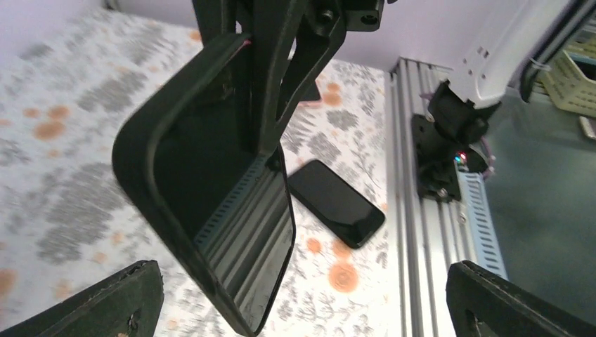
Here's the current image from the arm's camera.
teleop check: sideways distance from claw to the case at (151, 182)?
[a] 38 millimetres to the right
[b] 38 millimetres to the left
b
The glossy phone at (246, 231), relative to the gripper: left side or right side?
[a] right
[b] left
b
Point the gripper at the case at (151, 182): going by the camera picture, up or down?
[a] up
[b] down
a
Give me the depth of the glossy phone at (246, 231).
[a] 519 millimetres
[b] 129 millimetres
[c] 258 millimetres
b
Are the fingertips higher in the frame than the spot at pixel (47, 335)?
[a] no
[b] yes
b
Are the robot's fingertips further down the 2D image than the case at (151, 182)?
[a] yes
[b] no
a
